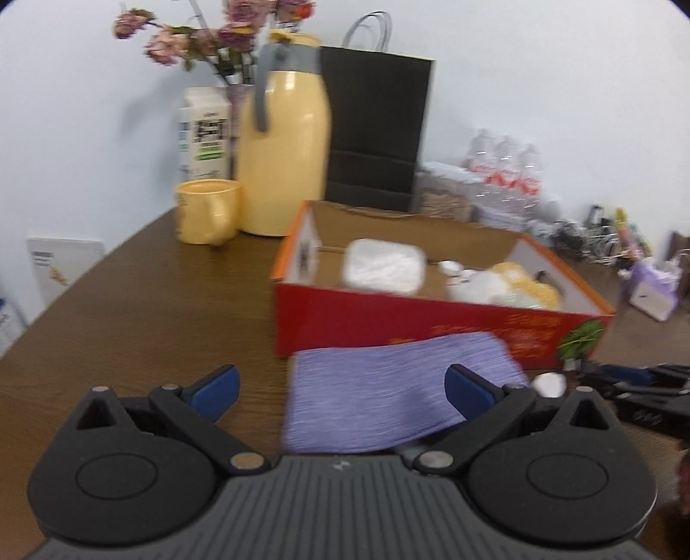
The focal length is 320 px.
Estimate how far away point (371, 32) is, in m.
0.511
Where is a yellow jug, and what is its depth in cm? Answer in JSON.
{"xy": [286, 117], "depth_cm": 38.9}
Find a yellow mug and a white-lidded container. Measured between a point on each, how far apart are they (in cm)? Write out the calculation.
Yellow mug: pixel (207, 205), depth: about 39.0 cm
White-lidded container: pixel (374, 265), depth: about 26.9 cm
Gap in the image plane: about 22.5 cm
Depth gap = 39.0 - 26.9 = 12.1 cm
Straight-line distance = sqrt(gap in the image plane^2 + depth gap^2) = sqrt(22.5^2 + 12.1^2) = 25.5 cm
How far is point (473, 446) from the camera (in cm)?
6.3
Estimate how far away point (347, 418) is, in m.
0.172
